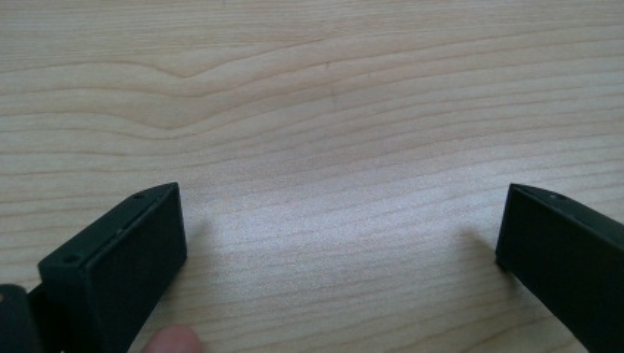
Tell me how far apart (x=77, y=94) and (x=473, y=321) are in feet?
0.54

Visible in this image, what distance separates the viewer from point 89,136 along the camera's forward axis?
120 millimetres

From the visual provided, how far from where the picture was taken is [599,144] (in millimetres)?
121

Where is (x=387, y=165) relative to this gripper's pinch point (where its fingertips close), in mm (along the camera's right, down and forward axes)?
(17, -10, 3)

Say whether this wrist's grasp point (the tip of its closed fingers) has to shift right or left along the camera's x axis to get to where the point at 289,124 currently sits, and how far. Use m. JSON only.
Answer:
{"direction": "left", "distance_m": 0.019}

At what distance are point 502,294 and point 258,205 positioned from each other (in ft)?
0.27

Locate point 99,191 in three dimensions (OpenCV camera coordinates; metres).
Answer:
(-0.074, 0.006, 0.110)

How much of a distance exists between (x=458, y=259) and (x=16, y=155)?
0.524ft

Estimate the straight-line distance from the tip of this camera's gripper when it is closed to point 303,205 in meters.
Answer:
0.01

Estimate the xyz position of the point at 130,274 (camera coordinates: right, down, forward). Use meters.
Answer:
(-0.036, 0.020, 0.064)

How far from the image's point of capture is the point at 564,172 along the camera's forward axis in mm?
115

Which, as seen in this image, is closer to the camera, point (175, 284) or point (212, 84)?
point (175, 284)

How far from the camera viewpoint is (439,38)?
0.473 feet

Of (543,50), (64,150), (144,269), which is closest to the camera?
(144,269)

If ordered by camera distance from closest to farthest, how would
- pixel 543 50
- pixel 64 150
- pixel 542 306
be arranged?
1. pixel 542 306
2. pixel 64 150
3. pixel 543 50

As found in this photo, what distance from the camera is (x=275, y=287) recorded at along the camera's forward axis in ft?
0.32

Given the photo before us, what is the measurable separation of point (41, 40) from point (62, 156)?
6.7 cm

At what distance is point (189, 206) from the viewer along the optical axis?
0.11 meters

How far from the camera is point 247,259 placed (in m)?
0.10

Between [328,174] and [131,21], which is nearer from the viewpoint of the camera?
[328,174]

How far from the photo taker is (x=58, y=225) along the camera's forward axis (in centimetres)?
10.5

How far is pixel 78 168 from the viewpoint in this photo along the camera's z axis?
0.374ft

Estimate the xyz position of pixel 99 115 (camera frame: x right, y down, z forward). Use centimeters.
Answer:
(-8.3, -2.4, 12.4)

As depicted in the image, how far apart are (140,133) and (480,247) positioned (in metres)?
0.13

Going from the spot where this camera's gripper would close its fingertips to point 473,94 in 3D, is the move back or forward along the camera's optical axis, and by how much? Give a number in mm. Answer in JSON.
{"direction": "forward", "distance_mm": 18}
